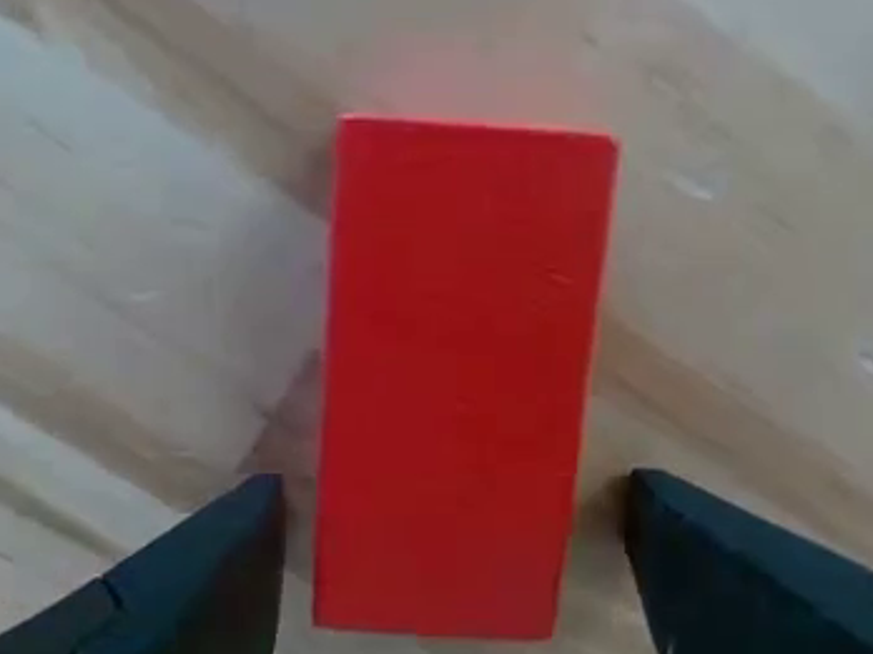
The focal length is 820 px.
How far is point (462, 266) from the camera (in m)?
0.087
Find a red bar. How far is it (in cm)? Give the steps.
Location: (467, 377)
Edges: (438, 637), (479, 123)
Apparent span = √((479 - 438)² + (637 - 123)²) = 516 px
Real span ≈ 6.0 cm
Distance = focal length × real span / apparent span = 820 × 6.0 / 516 = 9.5 cm
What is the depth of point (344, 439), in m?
0.092
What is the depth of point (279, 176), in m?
0.098
